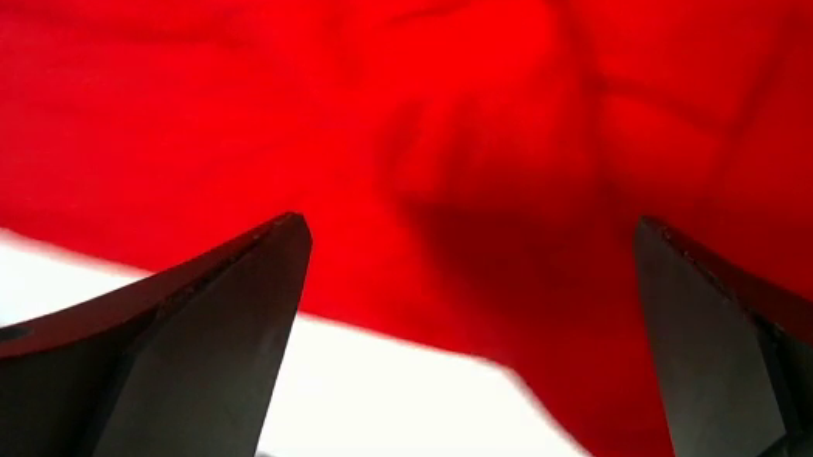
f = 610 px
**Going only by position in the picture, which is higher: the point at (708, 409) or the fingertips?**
the fingertips

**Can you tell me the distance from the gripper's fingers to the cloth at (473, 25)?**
0.065 m

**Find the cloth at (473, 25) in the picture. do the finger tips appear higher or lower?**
lower

